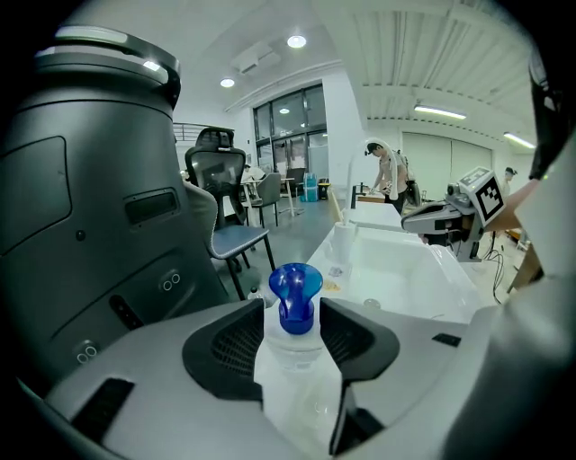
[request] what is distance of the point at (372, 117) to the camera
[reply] 283 cm.
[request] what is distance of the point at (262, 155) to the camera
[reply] 527 cm.
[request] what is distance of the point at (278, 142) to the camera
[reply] 477 cm.
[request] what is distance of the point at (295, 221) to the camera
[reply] 241 cm.
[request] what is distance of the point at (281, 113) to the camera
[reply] 426 cm.
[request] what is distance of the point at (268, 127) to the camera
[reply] 467 cm.
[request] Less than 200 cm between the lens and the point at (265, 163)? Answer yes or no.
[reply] No.
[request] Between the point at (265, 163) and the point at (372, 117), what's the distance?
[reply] 419 cm.
